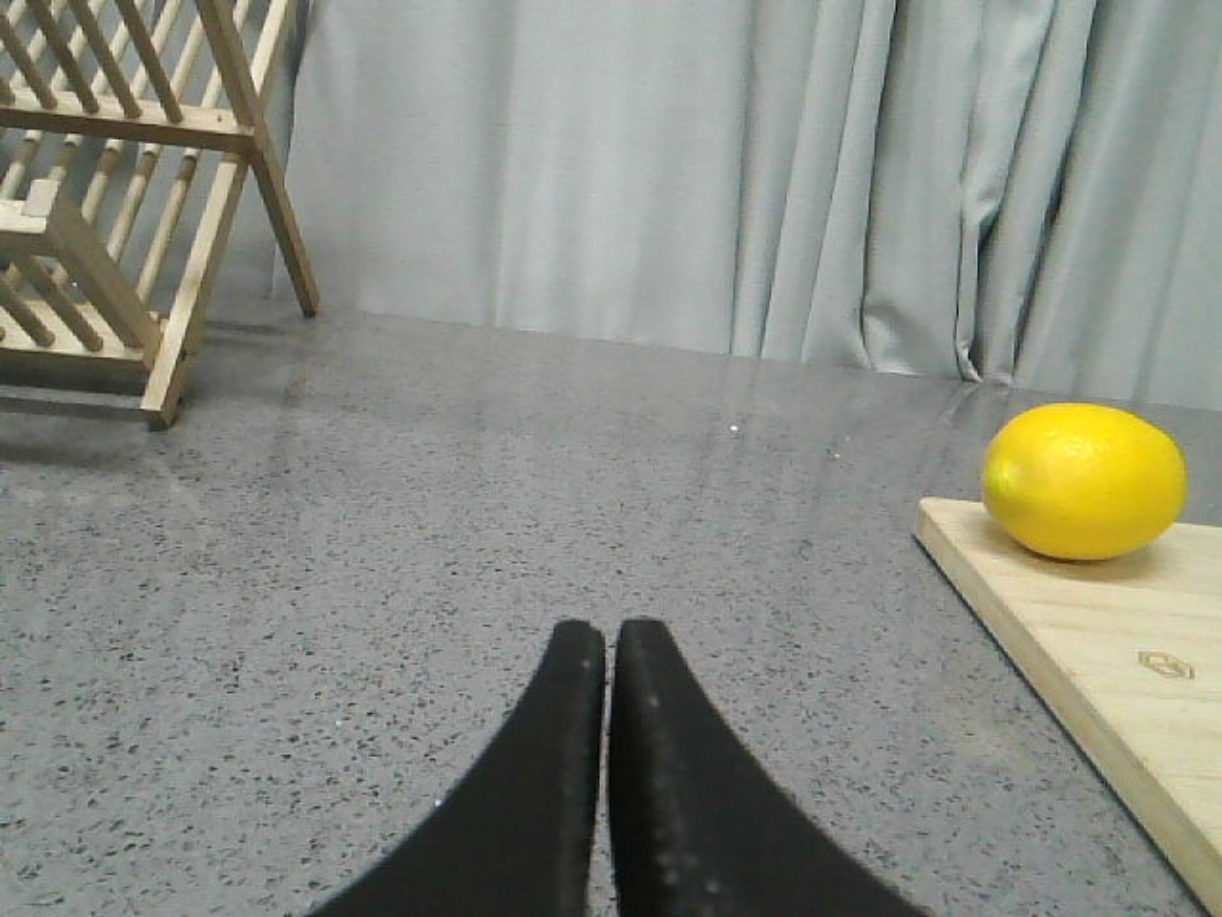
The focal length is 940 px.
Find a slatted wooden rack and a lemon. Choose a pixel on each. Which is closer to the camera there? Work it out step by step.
Slatted wooden rack: at (155, 77), depth ≈ 50.2 cm
Lemon: at (1083, 482), depth ≈ 36.7 cm
Compare the depths: 36.7 < 50.2
Closer to the camera: lemon
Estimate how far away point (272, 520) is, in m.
0.393
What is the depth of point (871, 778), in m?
0.278
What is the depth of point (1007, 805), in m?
0.273
